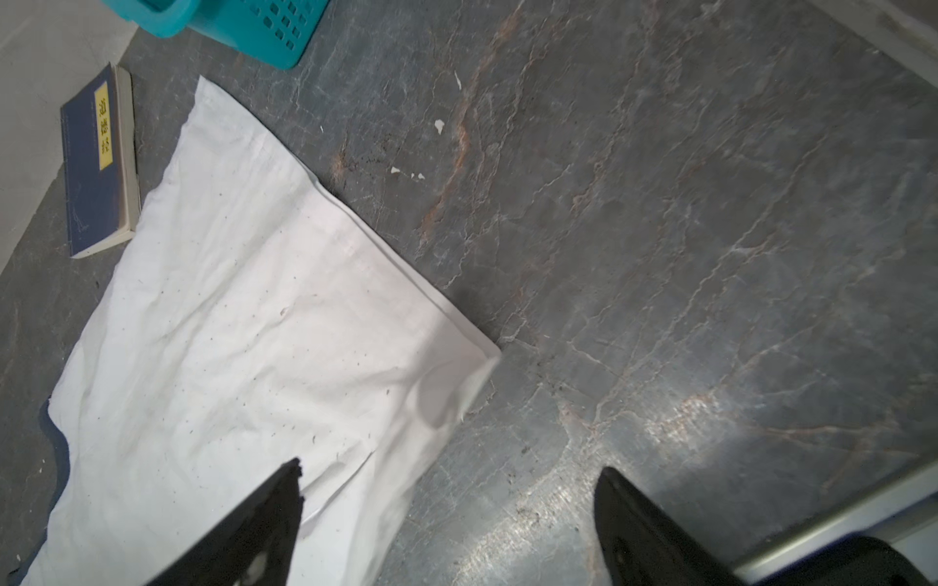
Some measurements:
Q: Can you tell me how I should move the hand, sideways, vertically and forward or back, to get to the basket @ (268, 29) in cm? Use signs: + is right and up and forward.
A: [-13.9, +14.5, +26.0]
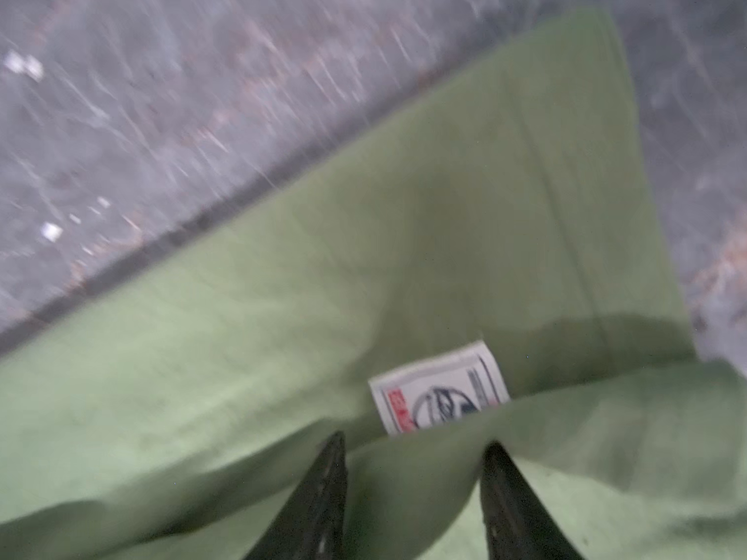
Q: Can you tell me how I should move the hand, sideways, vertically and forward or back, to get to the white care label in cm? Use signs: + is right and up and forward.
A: [+0.5, +0.4, +1.6]
